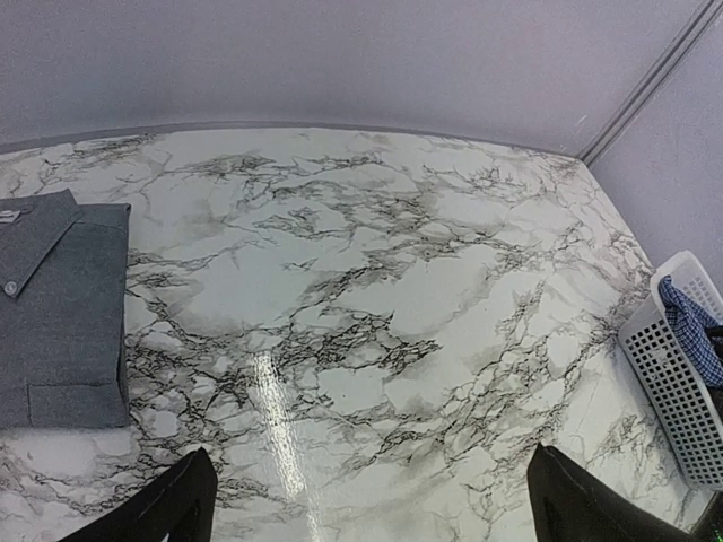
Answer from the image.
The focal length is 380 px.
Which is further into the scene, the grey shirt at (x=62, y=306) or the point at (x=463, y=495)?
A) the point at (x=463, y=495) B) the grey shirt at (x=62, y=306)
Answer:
A
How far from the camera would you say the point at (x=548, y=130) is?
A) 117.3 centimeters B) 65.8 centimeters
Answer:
B
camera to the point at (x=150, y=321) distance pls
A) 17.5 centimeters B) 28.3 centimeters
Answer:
B
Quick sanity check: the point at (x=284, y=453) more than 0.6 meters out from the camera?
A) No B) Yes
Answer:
A
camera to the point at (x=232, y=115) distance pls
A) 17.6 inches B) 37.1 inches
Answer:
A
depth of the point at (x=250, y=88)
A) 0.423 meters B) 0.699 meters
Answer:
A
